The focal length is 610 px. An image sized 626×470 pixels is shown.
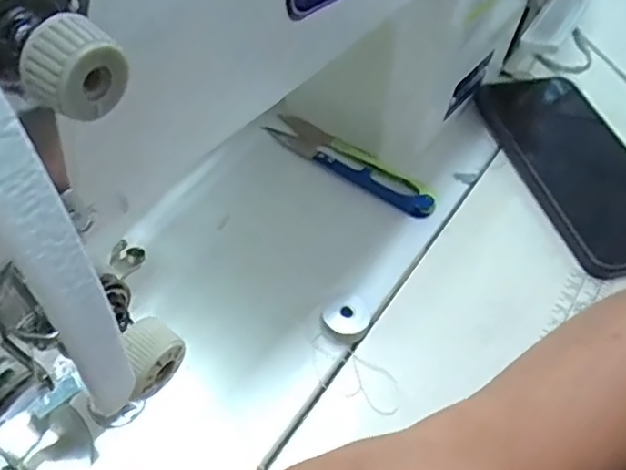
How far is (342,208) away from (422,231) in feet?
0.16

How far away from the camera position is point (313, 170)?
1.247ft

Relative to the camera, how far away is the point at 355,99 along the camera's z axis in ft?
1.20

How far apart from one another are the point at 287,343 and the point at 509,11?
27.4 centimetres

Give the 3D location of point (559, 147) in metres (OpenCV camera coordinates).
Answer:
(0.167, -0.060, 0.415)

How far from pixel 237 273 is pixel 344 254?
0.203ft

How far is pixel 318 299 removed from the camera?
1.057 ft

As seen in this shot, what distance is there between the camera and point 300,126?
1.333ft

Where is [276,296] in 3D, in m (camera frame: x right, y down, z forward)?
(-0.020, 0.033, 0.324)

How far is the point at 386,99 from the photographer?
35.0 cm

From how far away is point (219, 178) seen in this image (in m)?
0.37

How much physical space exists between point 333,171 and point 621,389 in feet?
0.65

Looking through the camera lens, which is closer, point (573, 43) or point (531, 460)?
point (531, 460)

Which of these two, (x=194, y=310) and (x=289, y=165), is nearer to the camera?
(x=194, y=310)

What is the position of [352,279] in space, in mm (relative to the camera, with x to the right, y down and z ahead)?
(21, 24, 332)

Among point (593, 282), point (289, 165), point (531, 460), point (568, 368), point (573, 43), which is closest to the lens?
point (531, 460)

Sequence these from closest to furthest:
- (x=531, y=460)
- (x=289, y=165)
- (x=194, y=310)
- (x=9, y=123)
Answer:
(x=9, y=123) < (x=531, y=460) < (x=194, y=310) < (x=289, y=165)

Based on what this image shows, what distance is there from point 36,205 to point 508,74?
17.43 inches

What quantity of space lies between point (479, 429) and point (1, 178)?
20.9 centimetres

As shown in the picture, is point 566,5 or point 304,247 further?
point 566,5

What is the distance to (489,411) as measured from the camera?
24.7 cm

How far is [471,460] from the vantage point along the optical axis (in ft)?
0.76

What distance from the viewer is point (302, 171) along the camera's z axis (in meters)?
0.38
